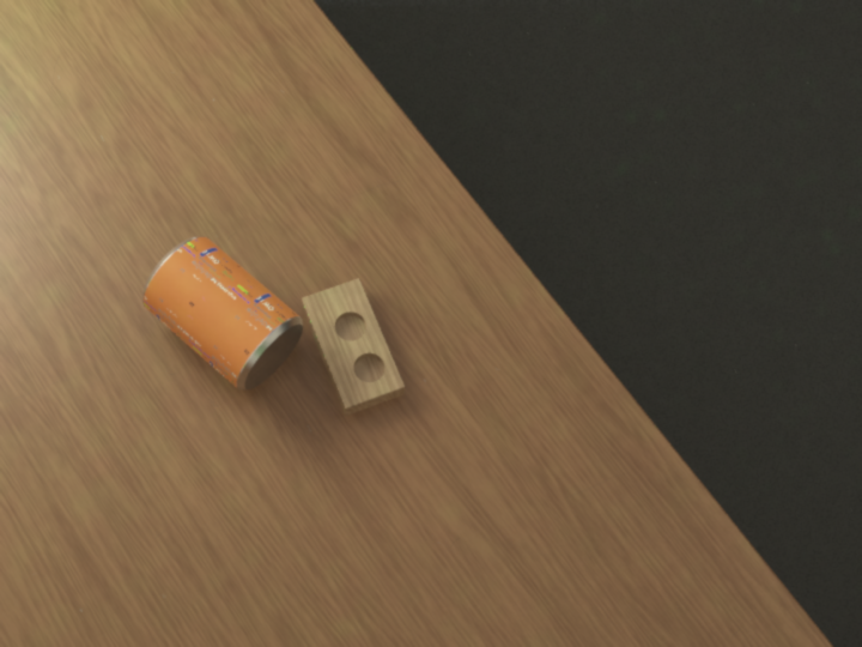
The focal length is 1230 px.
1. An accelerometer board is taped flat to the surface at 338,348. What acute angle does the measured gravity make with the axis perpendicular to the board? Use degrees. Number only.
0
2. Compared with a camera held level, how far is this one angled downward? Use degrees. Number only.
68
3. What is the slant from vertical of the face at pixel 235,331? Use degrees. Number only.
70
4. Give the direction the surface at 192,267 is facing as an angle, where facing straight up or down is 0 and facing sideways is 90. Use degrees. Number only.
4
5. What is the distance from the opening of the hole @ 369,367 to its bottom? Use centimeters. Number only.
1.0
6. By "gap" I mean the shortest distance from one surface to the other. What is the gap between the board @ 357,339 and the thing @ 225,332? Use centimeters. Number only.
1.1
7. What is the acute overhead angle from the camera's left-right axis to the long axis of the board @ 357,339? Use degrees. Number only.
68
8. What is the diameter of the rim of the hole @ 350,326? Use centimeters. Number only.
2.5
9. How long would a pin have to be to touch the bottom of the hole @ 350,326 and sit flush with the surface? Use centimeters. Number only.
0.8
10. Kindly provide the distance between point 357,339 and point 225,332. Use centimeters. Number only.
11.3
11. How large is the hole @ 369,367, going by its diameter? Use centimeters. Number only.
2.5
